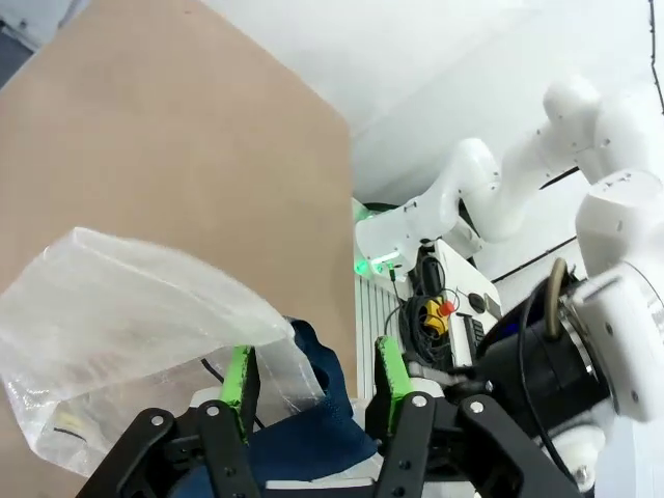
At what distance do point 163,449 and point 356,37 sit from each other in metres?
1.283

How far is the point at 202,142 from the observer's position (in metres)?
0.497

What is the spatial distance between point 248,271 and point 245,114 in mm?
284

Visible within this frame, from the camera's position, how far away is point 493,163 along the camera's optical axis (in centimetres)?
73.4

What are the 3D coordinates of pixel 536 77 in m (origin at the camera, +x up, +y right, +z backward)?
(0.685, 0.794, -1.193)

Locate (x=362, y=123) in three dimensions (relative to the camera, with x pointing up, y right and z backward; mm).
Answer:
(515, 122, -1425)

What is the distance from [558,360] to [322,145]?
660 mm

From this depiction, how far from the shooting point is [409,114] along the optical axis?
1.375 metres

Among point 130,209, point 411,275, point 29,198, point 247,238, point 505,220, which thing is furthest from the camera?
point 411,275

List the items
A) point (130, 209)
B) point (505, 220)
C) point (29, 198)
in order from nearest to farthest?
point (29, 198), point (130, 209), point (505, 220)

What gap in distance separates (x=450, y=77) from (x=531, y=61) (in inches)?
13.09

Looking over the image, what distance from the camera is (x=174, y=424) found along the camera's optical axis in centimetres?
9.2

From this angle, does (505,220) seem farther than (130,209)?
Yes

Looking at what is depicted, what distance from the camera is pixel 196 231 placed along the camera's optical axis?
1.435 ft

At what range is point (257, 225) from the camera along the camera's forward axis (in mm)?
525

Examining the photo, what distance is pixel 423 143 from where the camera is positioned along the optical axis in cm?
149.7

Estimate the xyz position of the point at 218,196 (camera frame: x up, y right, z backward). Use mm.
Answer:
(77, -152, -486)

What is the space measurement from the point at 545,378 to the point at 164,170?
447 mm

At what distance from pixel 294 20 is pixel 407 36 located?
0.376m

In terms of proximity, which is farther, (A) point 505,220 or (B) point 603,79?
(B) point 603,79

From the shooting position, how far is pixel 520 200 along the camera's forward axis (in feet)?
2.238

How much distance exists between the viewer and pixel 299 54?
1158 mm

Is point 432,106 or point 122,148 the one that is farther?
point 432,106
